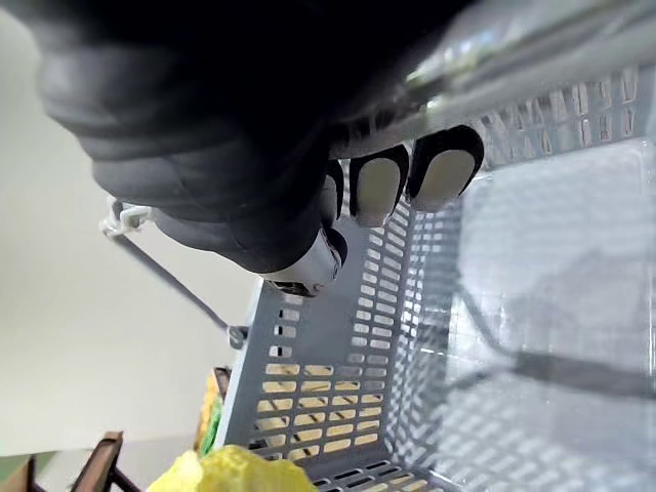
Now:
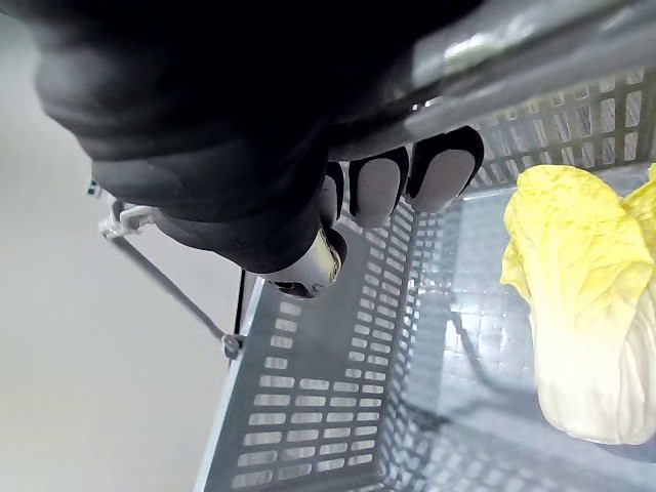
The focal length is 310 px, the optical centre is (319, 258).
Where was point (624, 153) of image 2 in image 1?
out of view
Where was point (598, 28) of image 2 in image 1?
on the gripper
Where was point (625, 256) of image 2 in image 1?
out of view
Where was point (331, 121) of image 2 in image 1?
on the gripper
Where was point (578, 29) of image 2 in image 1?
on the gripper
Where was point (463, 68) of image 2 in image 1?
on the gripper
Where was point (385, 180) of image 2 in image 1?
on the gripper
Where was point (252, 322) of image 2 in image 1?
moved
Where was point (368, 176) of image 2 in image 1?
on the gripper
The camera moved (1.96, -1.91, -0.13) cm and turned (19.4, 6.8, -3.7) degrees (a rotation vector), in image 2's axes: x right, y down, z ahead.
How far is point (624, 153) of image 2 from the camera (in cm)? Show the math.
In image 1: out of view, so can't triangulate
Estimated depth ≈ 23.8 cm
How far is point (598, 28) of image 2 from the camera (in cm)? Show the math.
In image 1: it moves with the camera, so can't triangulate
Estimated depth ≈ 4.4 cm
